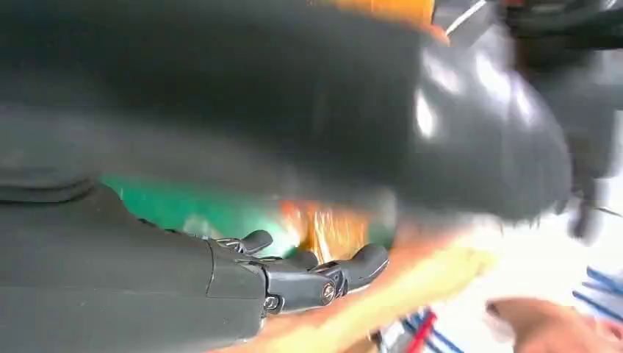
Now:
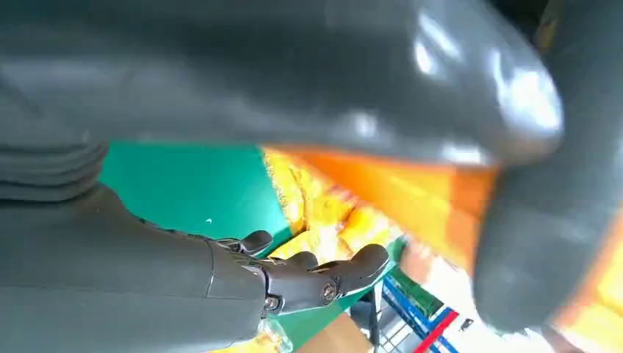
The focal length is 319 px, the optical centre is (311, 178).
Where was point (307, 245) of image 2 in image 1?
hidden
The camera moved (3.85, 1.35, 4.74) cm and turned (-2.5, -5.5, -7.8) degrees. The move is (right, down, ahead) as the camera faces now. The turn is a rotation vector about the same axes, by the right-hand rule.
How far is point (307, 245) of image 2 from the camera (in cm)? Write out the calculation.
Same point in image 1: hidden, so can't triangulate
Depth by eye ≈ 47.7 cm
